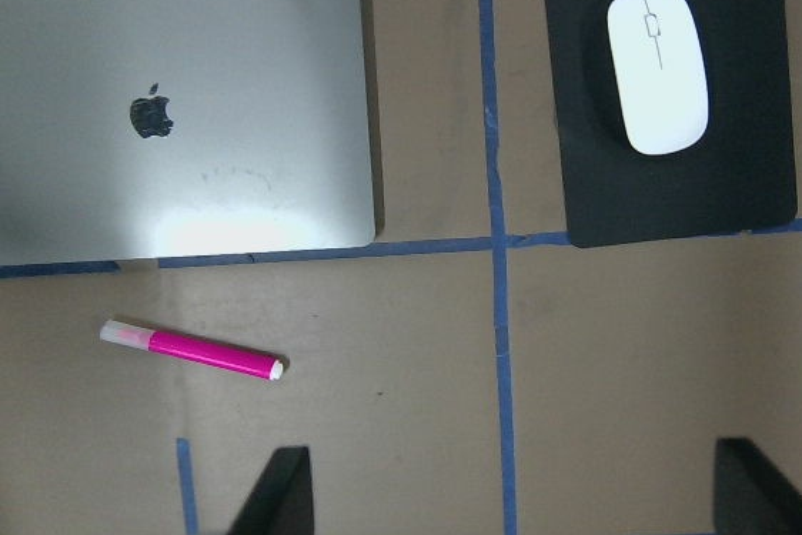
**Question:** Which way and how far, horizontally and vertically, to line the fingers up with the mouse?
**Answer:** 11.6 cm to the right and 14.0 cm up

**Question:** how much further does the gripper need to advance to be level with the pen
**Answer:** About 32.1 cm

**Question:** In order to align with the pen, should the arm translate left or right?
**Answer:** Left

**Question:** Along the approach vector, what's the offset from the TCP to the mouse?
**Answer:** About 29.8 cm

